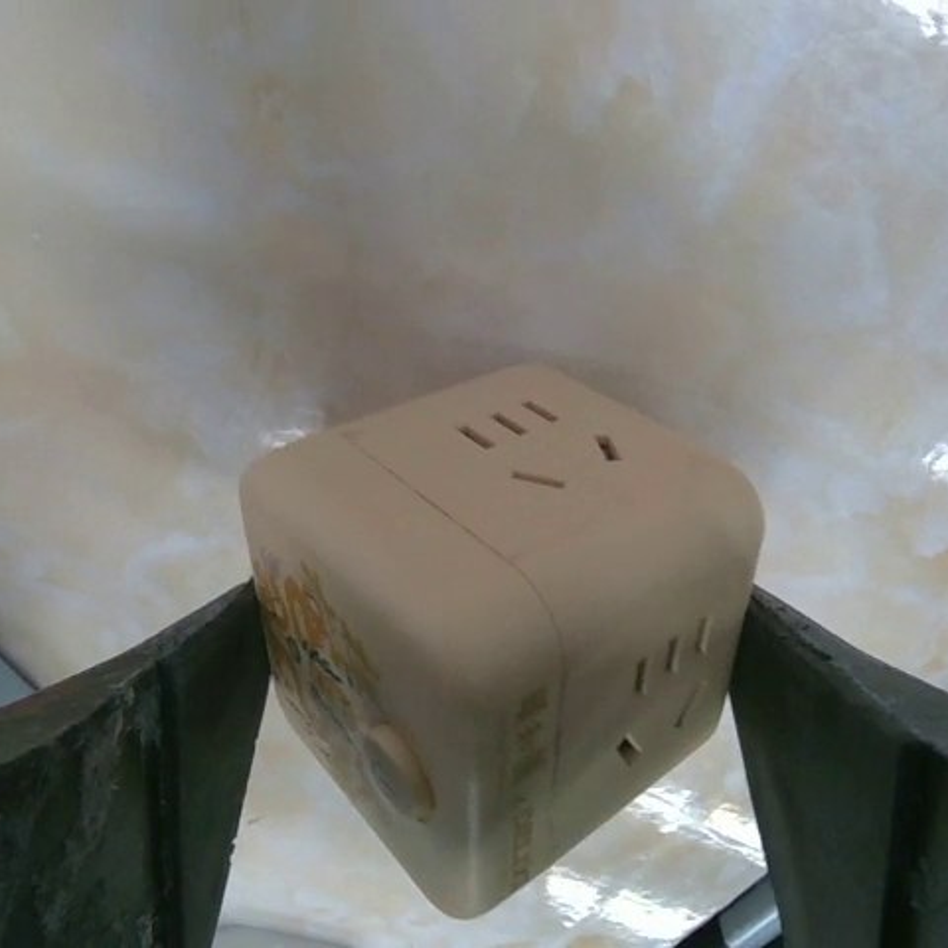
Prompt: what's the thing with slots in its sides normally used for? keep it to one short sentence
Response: it's for plugging in electrical devices to give them power.

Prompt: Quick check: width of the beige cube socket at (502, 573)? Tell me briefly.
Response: Just about 7.5 centimetres.

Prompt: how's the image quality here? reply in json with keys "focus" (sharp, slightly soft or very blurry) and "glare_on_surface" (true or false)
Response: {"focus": "slightly soft", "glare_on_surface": true}

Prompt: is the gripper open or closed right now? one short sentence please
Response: its fingers are partly open, with an object between them.

